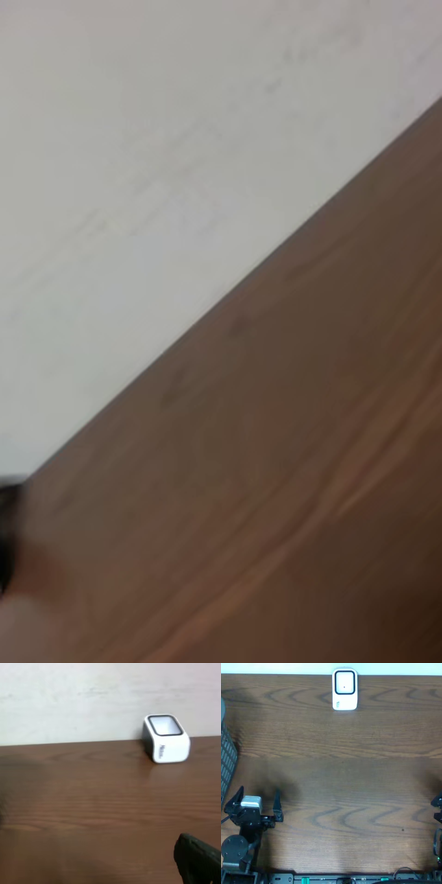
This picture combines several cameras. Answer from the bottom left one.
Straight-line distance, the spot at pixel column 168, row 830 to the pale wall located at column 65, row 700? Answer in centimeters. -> ~42.3 cm.
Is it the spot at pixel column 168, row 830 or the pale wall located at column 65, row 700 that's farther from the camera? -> The pale wall located at column 65, row 700.
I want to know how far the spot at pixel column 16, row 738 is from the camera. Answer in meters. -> ~0.569 m.
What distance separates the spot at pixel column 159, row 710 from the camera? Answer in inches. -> ~24.3 in.
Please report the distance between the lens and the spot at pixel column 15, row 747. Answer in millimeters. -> ~562 mm.
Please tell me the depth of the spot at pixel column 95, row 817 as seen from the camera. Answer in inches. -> ~13.4 in.
